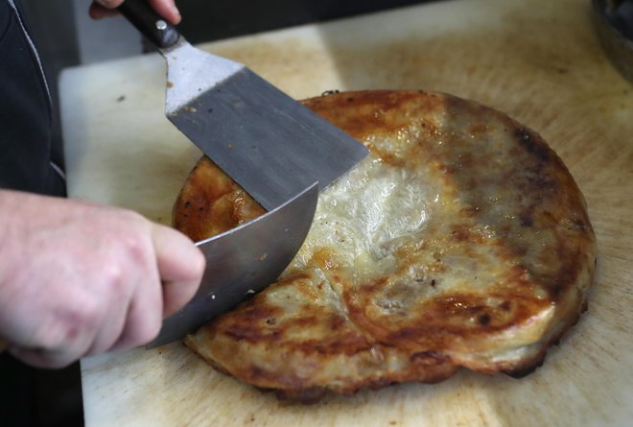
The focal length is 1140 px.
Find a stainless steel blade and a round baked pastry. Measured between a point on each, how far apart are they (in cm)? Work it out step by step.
Stainless steel blade: pixel (253, 128), depth ≈ 87.1 cm
Round baked pastry: pixel (407, 252), depth ≈ 80.3 cm
Difference across the image ≈ 14.6 cm
Depth difference = 87.1 − 80.3 = 6.8 cm
Total distance = √(difference across the image² + depth difference²) = √(14.6² + 6.8²) = 16.1 cm
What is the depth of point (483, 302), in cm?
75.4
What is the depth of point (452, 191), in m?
0.84
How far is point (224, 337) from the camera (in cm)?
75.8
